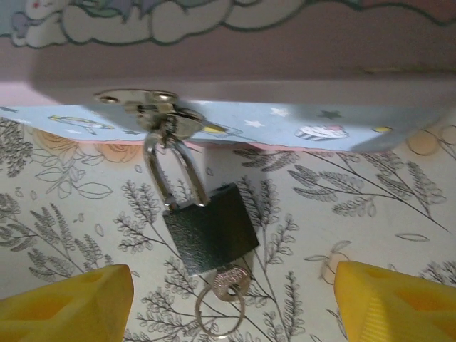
As seen in the frame, on which horizontal side of the hasp located at [152, 114] are the fingertips?
right

Seen from the camera, does the tin located at [234, 86] have to move closer or farther to get over to the padlock located at [213, 228]?
farther

Image-space vertical direction needed to move the hasp located at [152, 114] onto the key located at [227, 279]: up or down?
down

How far should the padlock located at [213, 228] move left/right, up/down and forward/back, in the camera's frame, to reach where the key located at [227, 279] is?
5 millimeters to the right; 26 millimeters down; 15 millimeters forward

Judging by the image, which way, down or up, should the tin located at [234, 86] go to reach the key located at [227, 279]?
down

